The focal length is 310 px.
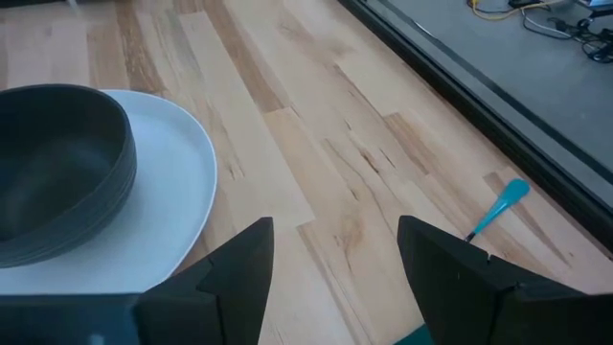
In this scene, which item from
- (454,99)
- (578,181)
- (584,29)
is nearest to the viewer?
(578,181)

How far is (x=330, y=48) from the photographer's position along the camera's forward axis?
1.490 ft

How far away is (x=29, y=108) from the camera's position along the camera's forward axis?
0.252m

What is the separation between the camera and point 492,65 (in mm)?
2025

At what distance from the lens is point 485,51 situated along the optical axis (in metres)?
2.123

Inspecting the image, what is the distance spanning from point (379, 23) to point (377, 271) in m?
0.386

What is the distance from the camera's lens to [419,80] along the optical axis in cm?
41.6

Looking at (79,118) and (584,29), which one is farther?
(584,29)

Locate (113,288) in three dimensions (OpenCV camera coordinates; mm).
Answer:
(-147, 86, 234)

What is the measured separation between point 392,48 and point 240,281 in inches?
18.15

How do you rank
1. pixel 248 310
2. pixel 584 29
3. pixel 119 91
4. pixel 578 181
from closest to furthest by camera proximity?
1. pixel 248 310
2. pixel 578 181
3. pixel 119 91
4. pixel 584 29

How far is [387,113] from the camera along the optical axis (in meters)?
0.373

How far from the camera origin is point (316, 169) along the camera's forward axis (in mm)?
316

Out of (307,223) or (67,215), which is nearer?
(67,215)

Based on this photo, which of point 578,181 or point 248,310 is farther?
point 578,181

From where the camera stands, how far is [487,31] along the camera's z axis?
228.1 cm

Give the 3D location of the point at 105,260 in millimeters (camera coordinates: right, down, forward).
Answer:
(-161, 68, 247)

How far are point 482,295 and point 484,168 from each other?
30.5 cm

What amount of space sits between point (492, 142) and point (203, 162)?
314 millimetres

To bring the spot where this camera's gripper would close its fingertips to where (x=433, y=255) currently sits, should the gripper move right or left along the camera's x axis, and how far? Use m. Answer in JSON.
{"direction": "right", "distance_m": 0.023}

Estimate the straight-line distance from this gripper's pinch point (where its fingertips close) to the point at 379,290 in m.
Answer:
0.160

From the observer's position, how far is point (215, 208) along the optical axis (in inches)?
11.10

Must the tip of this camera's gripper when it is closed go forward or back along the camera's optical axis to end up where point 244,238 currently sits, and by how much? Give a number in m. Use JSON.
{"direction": "back", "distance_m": 0.023}

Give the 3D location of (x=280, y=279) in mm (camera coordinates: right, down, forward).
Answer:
(-22, 82, 246)

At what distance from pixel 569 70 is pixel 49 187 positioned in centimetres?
271.2

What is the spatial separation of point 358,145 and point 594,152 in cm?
187.8

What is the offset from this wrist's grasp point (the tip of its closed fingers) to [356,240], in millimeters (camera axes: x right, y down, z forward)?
(32, 38, 161)
